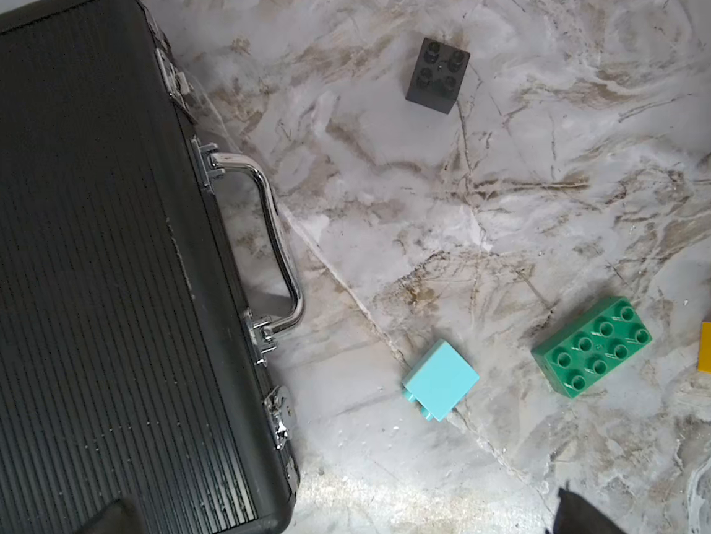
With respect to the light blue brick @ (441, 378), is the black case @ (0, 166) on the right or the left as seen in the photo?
Left
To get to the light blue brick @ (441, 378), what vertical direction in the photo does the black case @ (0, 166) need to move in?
Down
